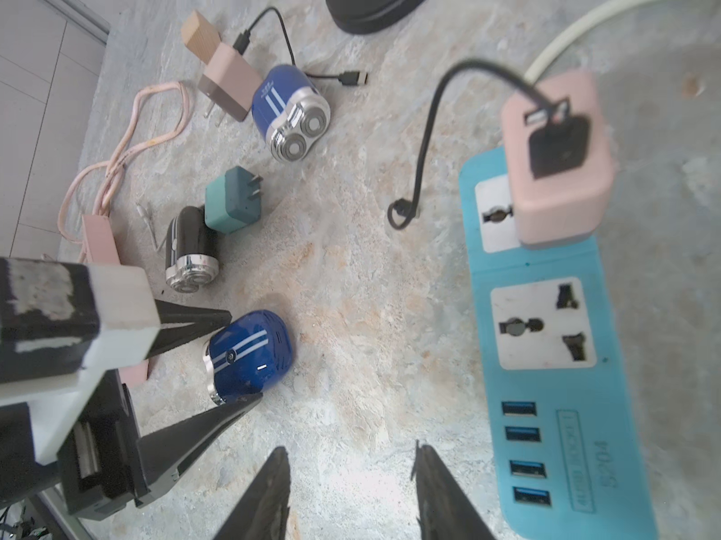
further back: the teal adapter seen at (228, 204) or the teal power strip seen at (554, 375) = The teal adapter
